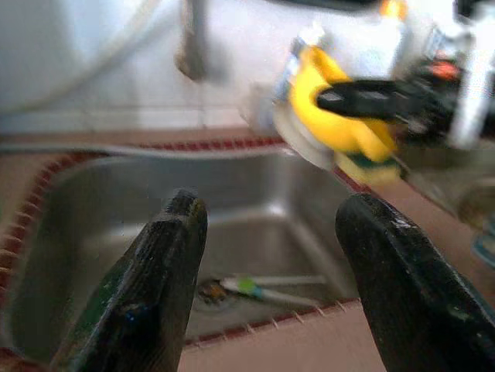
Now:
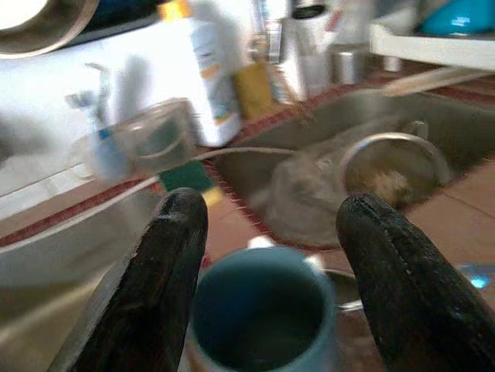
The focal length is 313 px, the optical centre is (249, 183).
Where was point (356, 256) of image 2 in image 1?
on the gripper
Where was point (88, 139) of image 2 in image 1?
[269, 87]
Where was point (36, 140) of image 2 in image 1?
[219, 71]
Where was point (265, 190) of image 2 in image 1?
hidden
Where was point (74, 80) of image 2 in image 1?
[277, 33]
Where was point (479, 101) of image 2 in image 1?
out of view
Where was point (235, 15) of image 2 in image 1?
[409, 38]
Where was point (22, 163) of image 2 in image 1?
[197, 85]
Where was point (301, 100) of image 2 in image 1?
hidden
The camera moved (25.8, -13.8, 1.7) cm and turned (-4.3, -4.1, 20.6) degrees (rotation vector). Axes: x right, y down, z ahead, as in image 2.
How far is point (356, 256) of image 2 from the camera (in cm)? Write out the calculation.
In image 1: it moves with the camera, so can't triangulate
Depth ≈ 9.0 cm
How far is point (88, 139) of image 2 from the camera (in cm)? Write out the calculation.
In image 1: (269, 87)
Lens distortion: small
Corrected for the turn = (269, 87) rotated by (4.3, 4.1, -20.6) degrees = (251, 56)
Shift in x = 251 - 88 = 163 px
Pixels from centre = 251 - 249 = 2 px
Depth = (focal length × move right - pixels from centre × move ahead) / shift = (313 × 25.8 - 2 × 1.7) / 163 = (8075.4 - 3.4) / 163 = 8072 / 163 = 49.5 cm
